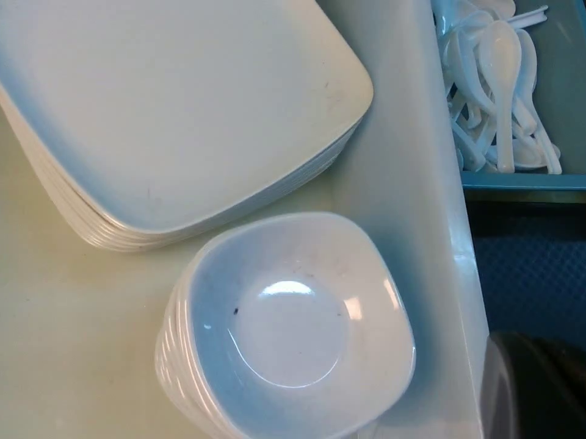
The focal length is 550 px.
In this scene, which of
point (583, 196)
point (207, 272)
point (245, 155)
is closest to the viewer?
point (207, 272)

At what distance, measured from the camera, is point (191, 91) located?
0.407 m

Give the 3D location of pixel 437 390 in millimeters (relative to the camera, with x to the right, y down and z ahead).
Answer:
(92, 108, 343)

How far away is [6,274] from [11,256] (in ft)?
0.042

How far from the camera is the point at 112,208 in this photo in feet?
1.158

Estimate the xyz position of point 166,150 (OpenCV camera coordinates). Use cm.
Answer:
(-8.6, -4.8, 38.5)

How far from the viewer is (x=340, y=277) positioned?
0.337 metres

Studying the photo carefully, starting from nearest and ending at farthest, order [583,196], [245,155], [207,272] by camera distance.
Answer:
[207,272]
[245,155]
[583,196]

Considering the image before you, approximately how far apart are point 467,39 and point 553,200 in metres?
0.182

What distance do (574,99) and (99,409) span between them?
0.500 metres

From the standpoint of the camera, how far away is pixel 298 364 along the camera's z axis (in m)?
0.316

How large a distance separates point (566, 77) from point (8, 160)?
505 mm

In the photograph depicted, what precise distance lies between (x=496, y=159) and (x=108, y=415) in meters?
0.384

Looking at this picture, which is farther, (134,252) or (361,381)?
(134,252)

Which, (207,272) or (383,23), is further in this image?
(383,23)

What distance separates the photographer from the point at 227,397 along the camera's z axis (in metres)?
0.283

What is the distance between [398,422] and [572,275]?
0.277 metres

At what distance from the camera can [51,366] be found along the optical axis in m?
0.384

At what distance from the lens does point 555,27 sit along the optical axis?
55.1 centimetres

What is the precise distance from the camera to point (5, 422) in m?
0.367

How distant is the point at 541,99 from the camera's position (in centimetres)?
56.0

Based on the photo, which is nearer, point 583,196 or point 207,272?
point 207,272

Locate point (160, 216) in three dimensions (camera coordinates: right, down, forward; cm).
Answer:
(-8.5, -0.2, 36.1)
